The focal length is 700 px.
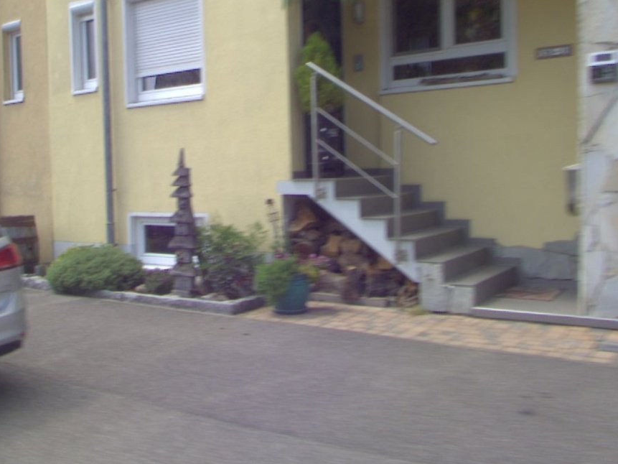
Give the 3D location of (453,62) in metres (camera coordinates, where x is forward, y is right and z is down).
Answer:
(8.11, 1.58, -1.82)

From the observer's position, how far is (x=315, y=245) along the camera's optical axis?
7.54 metres

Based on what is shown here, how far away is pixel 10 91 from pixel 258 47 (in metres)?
4.48

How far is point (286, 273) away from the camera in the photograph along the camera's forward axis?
6637mm

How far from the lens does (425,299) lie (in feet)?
22.3

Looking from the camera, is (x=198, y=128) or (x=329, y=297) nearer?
(x=329, y=297)

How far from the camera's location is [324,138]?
7.27 m

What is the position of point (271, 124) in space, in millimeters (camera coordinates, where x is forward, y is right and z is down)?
(7519, -408, -1104)

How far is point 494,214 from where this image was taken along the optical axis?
791cm

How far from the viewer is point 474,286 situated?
6778mm

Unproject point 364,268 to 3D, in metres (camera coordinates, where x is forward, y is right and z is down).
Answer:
(7.30, 0.54, 0.35)

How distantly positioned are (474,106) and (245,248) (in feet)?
9.40

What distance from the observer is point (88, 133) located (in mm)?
8953

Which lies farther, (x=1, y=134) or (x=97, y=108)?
(x=1, y=134)

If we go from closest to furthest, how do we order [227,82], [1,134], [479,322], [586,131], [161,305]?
[586,131]
[479,322]
[161,305]
[227,82]
[1,134]

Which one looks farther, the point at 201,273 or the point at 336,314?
the point at 201,273

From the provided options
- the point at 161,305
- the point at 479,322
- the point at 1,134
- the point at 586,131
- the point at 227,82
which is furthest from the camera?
the point at 1,134

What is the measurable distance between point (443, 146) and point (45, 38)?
17.9 ft

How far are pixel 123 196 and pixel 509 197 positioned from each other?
14.8ft

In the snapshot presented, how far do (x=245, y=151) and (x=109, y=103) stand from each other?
2.12 metres

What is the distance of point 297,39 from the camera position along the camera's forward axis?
7.46 metres

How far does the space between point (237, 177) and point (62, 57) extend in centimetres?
328

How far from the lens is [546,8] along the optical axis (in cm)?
748
